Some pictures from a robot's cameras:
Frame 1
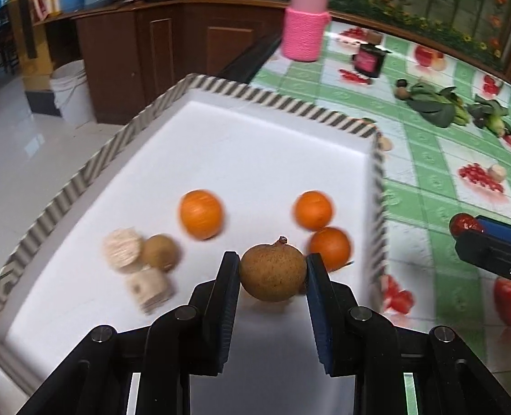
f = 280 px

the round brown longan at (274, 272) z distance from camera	107mm
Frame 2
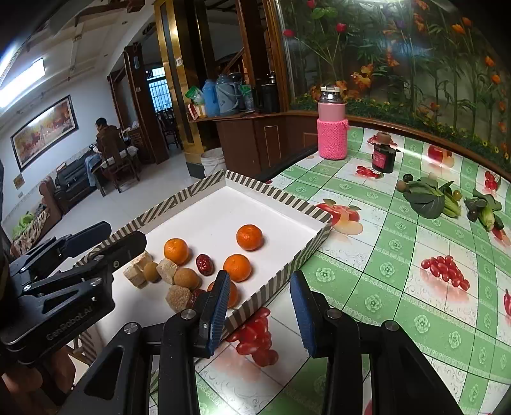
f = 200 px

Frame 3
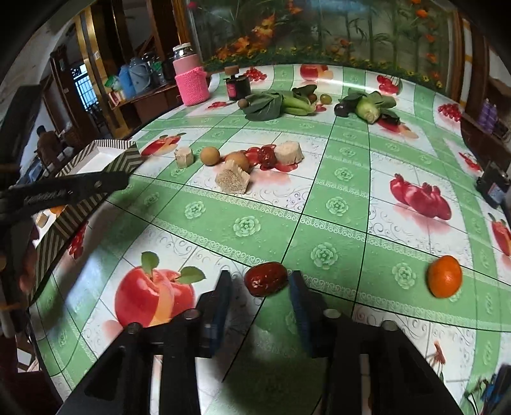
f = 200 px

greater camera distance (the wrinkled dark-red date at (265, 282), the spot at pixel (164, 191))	the spot at pixel (164, 191)
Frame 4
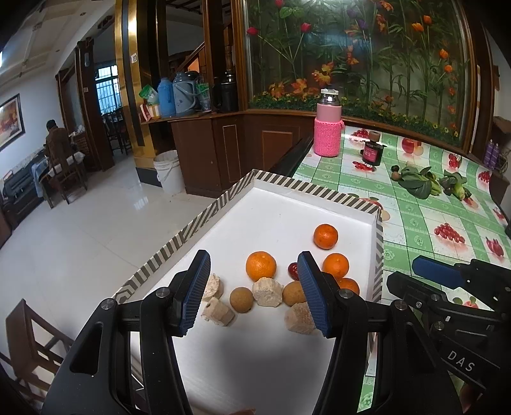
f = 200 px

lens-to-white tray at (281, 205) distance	318mm
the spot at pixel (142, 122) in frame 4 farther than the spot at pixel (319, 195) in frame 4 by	1242mm
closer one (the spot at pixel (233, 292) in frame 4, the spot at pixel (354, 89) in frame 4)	the spot at pixel (233, 292) in frame 4
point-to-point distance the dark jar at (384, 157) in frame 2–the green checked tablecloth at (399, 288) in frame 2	319mm
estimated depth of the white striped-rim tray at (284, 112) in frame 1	295mm
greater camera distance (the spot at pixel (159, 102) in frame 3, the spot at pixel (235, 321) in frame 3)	the spot at pixel (159, 102) in frame 3
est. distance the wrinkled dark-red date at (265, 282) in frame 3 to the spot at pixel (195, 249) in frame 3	70mm
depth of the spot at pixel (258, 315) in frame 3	118mm
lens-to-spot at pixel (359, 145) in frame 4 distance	569mm
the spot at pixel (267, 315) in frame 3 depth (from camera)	117mm
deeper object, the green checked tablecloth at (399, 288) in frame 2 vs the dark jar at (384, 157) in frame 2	the dark jar
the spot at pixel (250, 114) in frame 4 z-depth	1342mm
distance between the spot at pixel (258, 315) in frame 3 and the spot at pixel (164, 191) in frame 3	176mm
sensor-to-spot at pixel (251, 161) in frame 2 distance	1562mm
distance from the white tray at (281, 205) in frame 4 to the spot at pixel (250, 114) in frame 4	1236mm
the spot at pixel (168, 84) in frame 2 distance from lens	1655mm
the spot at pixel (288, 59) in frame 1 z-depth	481mm
